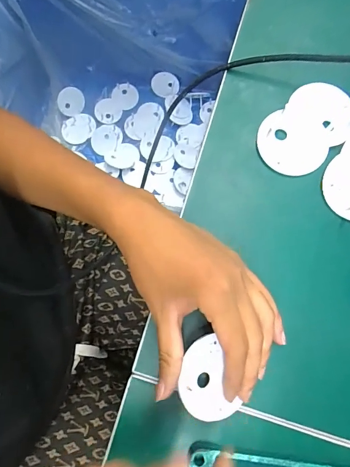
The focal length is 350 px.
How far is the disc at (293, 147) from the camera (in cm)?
30.6
